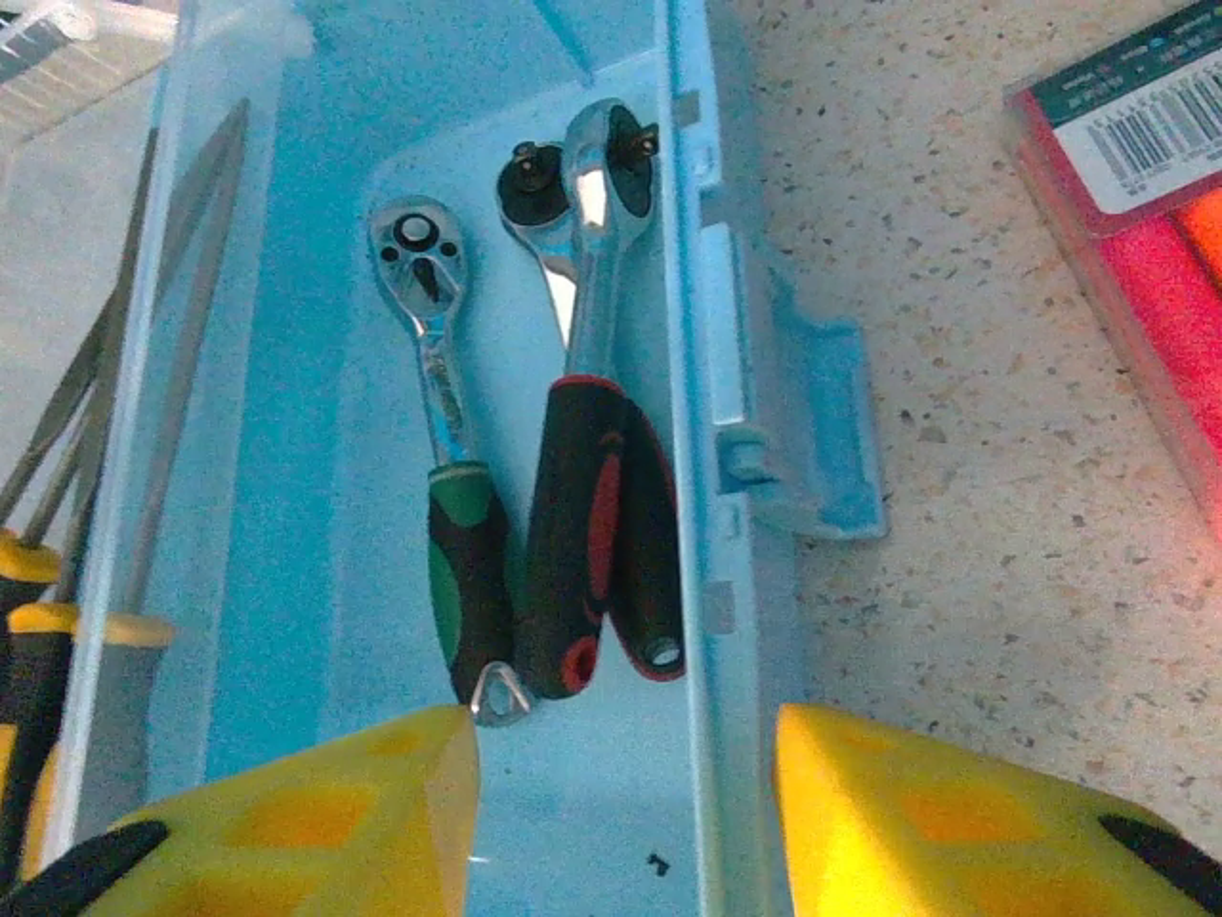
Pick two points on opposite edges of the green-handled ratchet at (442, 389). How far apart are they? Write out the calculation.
Actual span ≈ 15.1 cm
Endpoints: (410, 196), (500, 724)
Apparent span = √((500 - 410)² + (724 - 196)²) = 536 px
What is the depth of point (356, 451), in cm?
23.2
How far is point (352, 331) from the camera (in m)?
0.245
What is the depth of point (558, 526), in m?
0.151
